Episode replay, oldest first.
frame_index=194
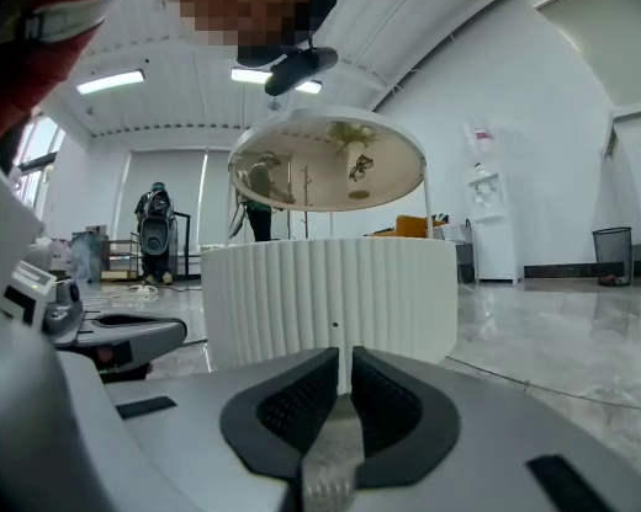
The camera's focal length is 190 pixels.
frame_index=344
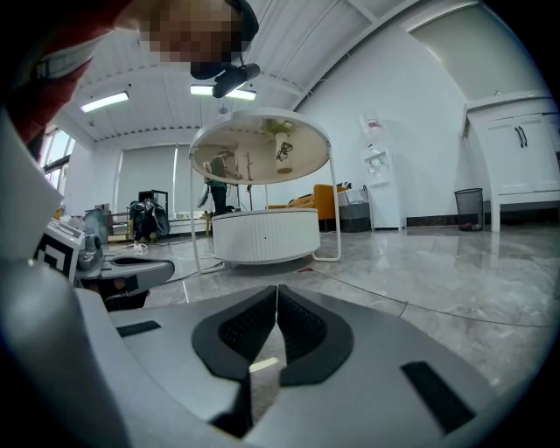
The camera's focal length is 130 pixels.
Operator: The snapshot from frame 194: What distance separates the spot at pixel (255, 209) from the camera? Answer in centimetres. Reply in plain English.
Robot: Relative to the camera, the spot at pixel (255, 209) sits at a depth of 205.2 cm.
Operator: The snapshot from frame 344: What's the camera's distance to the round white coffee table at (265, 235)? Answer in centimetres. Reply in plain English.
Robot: Along the camera's viewing axis, the round white coffee table at (265, 235) is 36.4 cm out.
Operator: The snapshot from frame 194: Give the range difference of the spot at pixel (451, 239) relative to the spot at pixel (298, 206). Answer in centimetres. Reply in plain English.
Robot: Along the optical axis, the spot at pixel (451, 239) is offset behind the spot at pixel (298, 206) by 20.0 cm.
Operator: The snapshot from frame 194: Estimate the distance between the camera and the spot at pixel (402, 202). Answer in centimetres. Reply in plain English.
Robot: The estimated depth of the spot at pixel (402, 202) from the camera is 216.0 cm.
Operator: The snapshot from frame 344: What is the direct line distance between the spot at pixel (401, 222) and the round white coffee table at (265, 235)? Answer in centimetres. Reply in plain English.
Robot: The estimated distance from the round white coffee table at (265, 235) to the spot at pixel (401, 222) is 127.7 cm.
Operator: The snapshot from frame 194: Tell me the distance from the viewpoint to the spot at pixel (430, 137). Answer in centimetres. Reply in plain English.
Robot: The z-distance from the camera to the spot at pixel (430, 137) is 165.7 cm.
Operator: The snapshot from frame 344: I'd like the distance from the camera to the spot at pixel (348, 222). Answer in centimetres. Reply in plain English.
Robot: The depth of the spot at pixel (348, 222) is 120.0 cm.
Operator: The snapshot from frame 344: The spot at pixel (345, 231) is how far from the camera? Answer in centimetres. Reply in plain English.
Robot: From where the picture was taken, the spot at pixel (345, 231) is about 125.8 cm away.
